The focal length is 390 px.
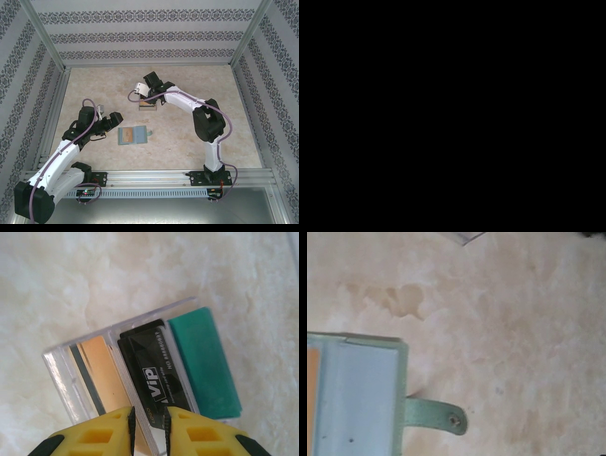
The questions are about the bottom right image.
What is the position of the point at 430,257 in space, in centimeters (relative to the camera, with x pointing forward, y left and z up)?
(31.5, 2.1, 7.0)

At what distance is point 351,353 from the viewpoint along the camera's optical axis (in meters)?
0.245

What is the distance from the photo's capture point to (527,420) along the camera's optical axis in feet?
1.518

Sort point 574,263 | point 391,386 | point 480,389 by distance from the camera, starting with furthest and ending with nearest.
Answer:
point 574,263, point 480,389, point 391,386

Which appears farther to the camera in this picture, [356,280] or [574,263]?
[574,263]

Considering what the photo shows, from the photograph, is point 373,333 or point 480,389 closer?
point 373,333

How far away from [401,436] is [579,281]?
40.1 cm

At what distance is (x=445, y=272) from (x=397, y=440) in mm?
144

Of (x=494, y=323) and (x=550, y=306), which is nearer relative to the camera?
(x=494, y=323)

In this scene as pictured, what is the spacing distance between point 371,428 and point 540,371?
277 mm

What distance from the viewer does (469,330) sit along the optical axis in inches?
14.28

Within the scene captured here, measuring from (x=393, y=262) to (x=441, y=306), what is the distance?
0.064m

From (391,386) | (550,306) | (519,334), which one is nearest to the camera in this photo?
(391,386)

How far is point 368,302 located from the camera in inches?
10.34

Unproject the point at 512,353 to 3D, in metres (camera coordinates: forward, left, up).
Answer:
(0.430, -0.058, -0.010)

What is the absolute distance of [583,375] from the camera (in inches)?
23.85

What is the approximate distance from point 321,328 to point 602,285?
21.60 inches

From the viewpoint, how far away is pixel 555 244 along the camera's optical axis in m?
0.514

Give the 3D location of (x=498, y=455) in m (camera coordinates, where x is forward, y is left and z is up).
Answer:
(0.411, -0.041, -0.113)

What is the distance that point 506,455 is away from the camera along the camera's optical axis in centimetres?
42.7

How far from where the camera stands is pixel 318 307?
0.754 feet

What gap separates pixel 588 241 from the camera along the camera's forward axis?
2.012 ft

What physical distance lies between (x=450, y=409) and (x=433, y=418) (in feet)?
0.053
